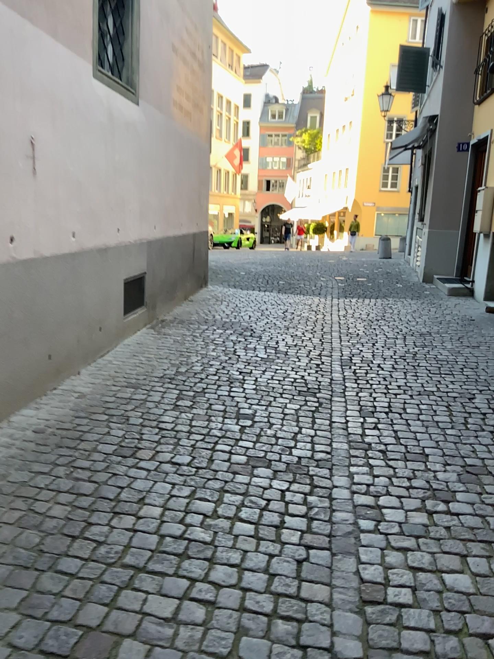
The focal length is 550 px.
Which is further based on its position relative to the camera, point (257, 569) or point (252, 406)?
point (252, 406)

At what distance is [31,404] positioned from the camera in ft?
10.8

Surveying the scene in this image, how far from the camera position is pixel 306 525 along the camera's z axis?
2221 millimetres

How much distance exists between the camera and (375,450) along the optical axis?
2.97m

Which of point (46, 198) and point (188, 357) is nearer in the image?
point (46, 198)

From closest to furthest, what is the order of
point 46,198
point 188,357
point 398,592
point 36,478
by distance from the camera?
point 398,592 < point 36,478 < point 46,198 < point 188,357

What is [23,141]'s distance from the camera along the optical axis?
2.97m

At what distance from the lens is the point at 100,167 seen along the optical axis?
425 cm

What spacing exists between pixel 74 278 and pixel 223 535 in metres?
2.39

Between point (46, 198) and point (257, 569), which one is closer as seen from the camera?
point (257, 569)

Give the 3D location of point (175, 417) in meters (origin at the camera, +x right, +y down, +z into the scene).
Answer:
(-0.42, 0.57, 3.26)

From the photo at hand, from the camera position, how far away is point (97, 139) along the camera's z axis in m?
4.17

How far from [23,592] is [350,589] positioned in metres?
1.07

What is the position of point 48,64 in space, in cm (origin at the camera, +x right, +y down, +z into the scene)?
(-117, -154, 325)

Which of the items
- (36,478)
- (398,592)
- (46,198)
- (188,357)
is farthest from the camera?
(188,357)

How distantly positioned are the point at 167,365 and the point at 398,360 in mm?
2001

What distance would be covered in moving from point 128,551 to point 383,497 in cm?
116

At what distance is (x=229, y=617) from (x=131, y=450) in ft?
4.02

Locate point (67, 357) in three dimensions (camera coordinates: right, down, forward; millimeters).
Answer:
(-1242, 247, 3789)

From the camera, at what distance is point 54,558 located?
1.89 m

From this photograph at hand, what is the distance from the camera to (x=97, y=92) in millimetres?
4191

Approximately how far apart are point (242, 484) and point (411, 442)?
3.63 feet

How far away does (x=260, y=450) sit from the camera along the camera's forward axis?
2900 millimetres
